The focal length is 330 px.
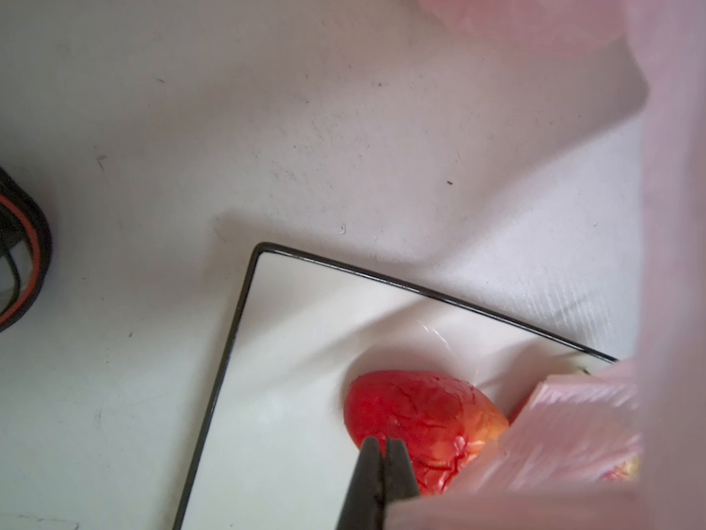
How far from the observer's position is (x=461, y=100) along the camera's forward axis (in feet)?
0.551

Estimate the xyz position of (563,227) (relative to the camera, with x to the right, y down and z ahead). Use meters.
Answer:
(0.123, -0.020, 0.180)

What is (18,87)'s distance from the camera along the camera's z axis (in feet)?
0.488

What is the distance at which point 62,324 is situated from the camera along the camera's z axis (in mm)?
158

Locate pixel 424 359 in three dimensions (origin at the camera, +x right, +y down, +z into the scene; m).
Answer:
(0.038, 0.046, 0.169)

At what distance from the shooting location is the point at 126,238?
0.158m

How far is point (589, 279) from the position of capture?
18.6cm

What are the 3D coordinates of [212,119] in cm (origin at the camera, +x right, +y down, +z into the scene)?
(-6.2, -6.1, 15.7)

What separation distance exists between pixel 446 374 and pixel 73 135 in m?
0.198

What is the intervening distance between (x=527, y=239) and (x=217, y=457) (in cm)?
19.1

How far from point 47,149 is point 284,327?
0.390 ft

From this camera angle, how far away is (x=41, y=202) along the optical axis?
15.3cm

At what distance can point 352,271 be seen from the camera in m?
0.151

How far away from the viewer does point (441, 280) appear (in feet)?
0.571

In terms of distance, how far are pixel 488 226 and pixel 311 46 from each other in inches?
4.79

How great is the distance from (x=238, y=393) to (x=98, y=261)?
82mm

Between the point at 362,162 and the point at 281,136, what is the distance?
3.9 centimetres

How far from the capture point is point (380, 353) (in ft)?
0.543
